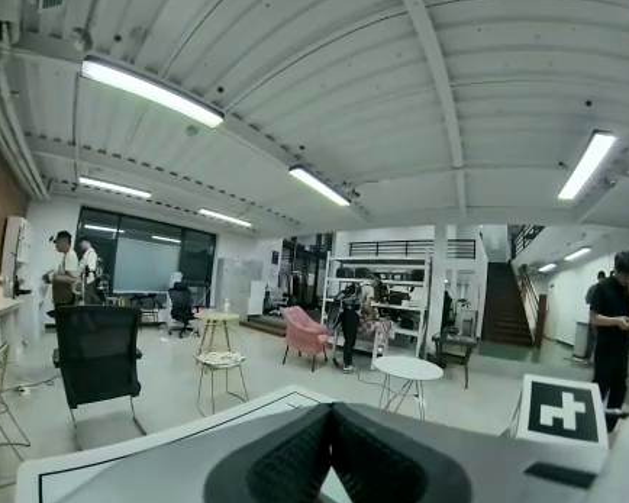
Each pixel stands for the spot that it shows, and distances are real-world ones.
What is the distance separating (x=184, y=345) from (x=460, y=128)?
4.99 m

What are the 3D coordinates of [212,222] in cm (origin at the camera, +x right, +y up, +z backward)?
(-244.8, 75.5, -513.5)

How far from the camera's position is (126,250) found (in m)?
4.39

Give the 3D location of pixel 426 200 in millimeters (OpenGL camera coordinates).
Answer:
(1899, 926, -3554)

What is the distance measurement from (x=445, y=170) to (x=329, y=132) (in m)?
1.45

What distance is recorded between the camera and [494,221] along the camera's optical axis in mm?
3110

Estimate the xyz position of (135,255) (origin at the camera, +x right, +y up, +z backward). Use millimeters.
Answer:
(-4269, 72, -4514)

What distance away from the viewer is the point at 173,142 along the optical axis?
2.64 meters

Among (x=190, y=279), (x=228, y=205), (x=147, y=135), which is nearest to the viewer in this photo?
(x=147, y=135)

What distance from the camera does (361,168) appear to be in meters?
3.05

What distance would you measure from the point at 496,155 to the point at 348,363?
10.882 ft

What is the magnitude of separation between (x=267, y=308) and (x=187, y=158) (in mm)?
3680

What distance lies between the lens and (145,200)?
4.46 metres

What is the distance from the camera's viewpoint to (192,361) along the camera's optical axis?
8.888 ft

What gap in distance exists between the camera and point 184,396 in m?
1.75

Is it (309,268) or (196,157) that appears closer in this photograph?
(196,157)

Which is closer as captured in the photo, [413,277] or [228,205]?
[413,277]

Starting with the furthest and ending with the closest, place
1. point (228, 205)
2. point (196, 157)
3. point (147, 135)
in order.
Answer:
point (228, 205), point (196, 157), point (147, 135)

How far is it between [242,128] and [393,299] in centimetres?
338.6

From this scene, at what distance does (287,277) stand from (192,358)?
2.82 meters

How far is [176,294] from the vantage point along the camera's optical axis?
4.42m

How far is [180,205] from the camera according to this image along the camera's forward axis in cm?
469.7

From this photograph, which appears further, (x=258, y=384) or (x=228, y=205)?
(x=228, y=205)
